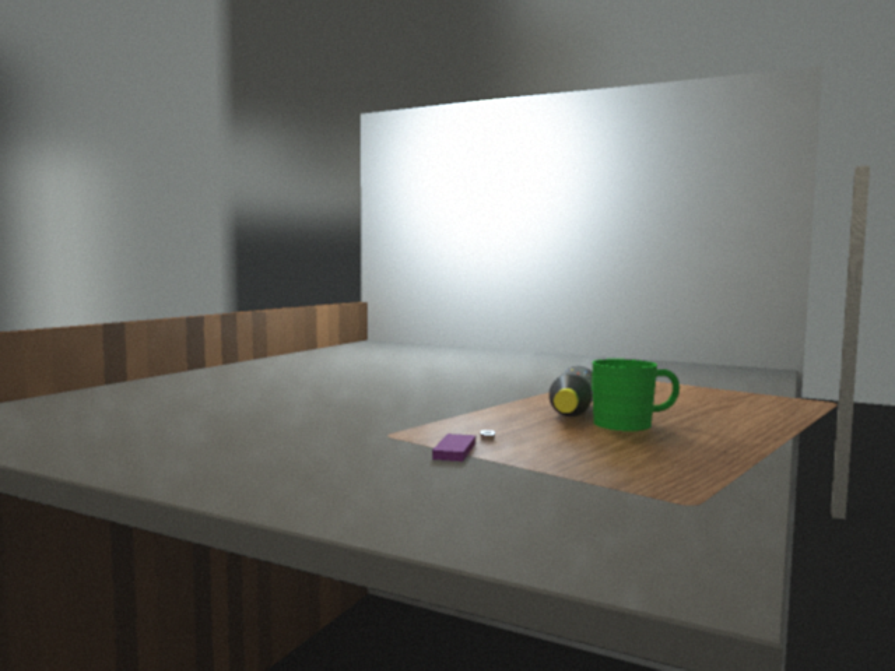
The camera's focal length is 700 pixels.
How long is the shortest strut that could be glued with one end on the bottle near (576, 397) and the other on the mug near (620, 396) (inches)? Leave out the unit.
0.3
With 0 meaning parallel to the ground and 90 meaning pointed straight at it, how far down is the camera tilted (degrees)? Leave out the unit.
6
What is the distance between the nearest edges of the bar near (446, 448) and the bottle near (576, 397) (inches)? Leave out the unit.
6.3
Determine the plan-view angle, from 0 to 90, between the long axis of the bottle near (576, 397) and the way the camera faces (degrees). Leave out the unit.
18
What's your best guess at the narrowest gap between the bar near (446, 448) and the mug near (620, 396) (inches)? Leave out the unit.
7.3
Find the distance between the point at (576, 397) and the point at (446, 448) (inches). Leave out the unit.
9.5
